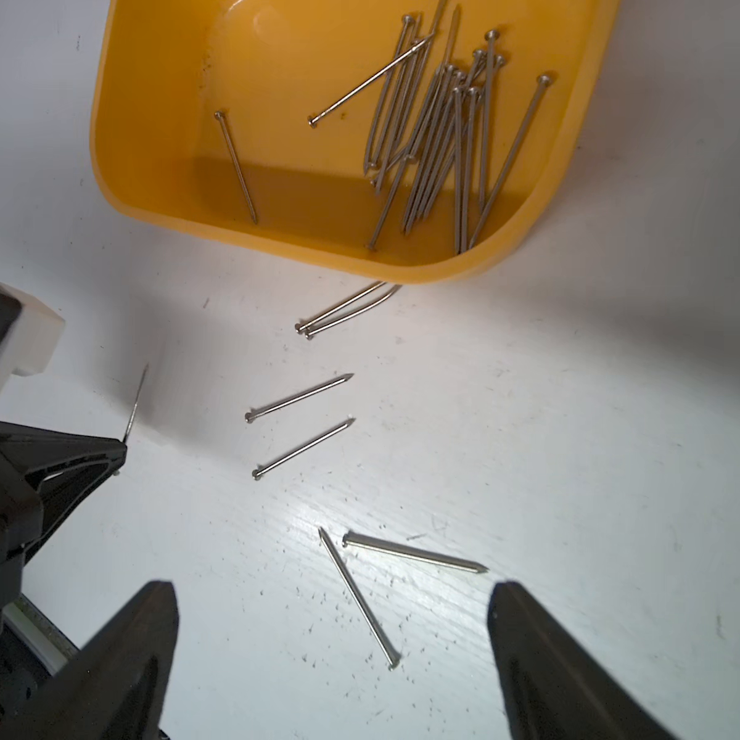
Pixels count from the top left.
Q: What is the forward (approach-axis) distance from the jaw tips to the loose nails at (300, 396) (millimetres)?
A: 150 millimetres ahead.
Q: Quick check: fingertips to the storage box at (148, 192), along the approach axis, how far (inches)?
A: 7.9 inches in the pointing direction.
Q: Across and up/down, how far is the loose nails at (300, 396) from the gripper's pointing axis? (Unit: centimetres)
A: Shift 2.0 centimetres to the left and 3.7 centimetres down.
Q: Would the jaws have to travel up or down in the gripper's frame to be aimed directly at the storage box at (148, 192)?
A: In the gripper's own frame, pointing straight at the storage box at (148, 192) requires the gripper to move up.
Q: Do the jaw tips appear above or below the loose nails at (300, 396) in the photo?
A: In the photo, the jaw tips are below the loose nails at (300, 396).
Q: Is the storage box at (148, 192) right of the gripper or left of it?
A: For the storage box at (148, 192), it's left.
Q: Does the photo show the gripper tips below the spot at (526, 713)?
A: No.
